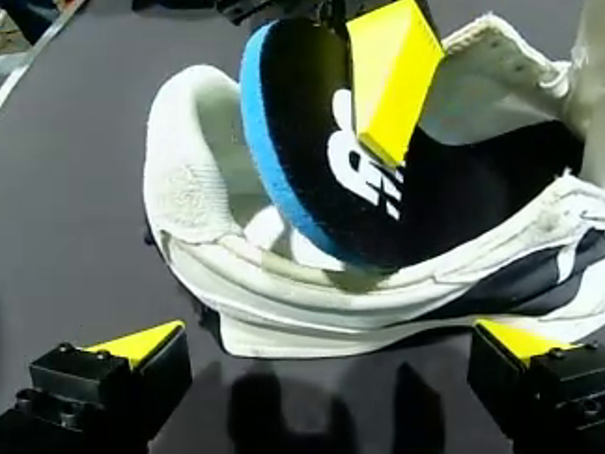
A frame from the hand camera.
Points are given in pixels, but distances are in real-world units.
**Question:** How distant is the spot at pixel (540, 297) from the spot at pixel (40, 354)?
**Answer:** ~10.0 inches

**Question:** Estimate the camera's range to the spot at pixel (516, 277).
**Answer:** ~4.6 inches

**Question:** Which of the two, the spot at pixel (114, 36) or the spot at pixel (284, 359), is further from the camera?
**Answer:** The spot at pixel (114, 36)

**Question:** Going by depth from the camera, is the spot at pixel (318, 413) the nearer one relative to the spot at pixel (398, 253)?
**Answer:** No

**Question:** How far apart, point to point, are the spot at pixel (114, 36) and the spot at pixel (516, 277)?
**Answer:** ~14.8 inches

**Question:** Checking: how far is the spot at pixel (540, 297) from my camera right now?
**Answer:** ~5.3 inches

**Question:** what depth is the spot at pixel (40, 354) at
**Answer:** ~7.3 inches

